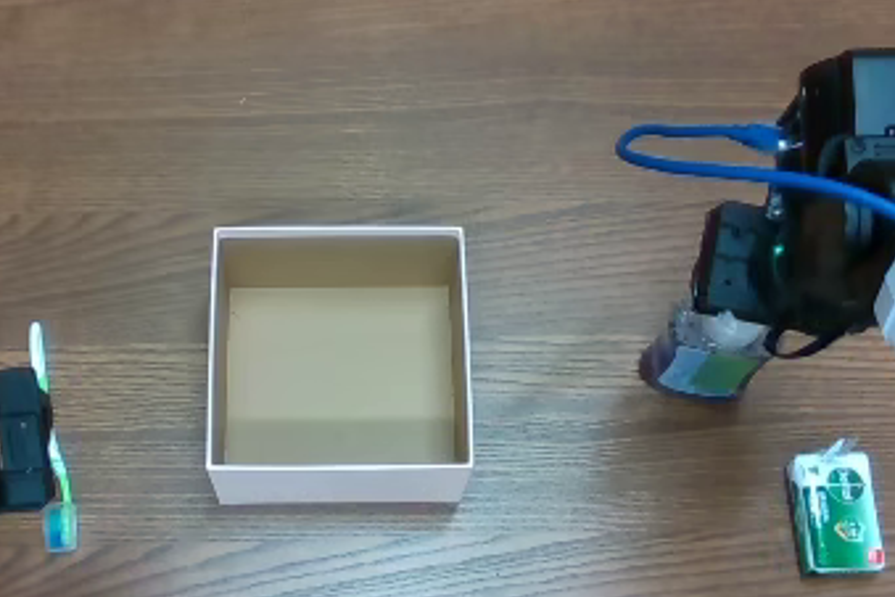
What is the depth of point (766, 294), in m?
0.718
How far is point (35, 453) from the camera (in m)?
0.569
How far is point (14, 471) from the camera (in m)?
0.572
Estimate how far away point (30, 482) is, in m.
0.572
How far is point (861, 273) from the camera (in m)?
0.572
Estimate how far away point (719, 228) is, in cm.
72.9
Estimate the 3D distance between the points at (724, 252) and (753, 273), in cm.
2.1
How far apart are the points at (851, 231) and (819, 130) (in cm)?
10.3
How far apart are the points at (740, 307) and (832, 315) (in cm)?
5.8
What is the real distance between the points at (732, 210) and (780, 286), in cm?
6.2
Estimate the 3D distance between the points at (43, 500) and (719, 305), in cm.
41.3
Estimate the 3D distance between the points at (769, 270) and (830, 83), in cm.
11.4
